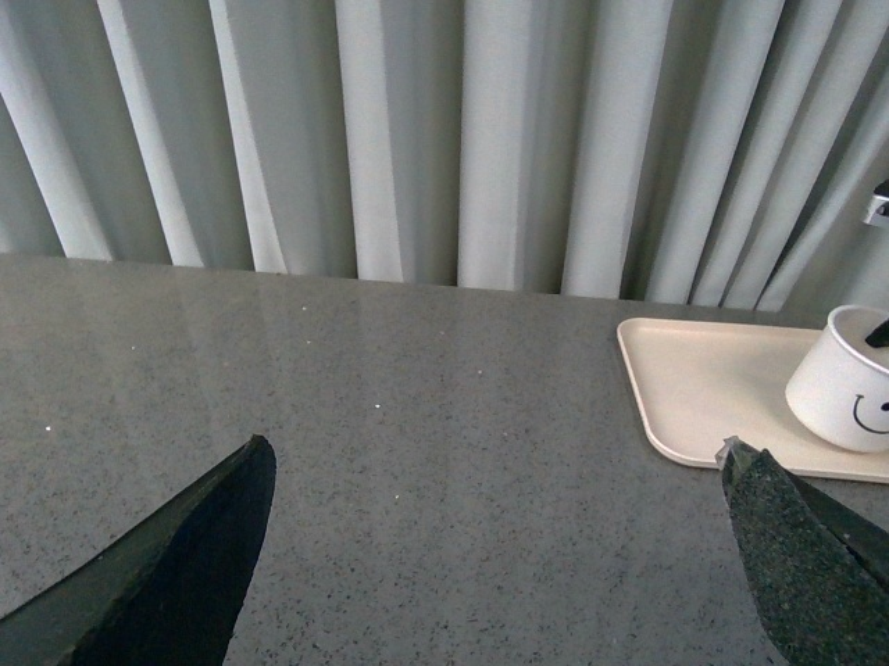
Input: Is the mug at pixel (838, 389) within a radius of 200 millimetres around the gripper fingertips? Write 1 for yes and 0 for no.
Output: 0
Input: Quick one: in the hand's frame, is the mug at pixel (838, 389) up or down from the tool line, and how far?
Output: down by 166 millimetres
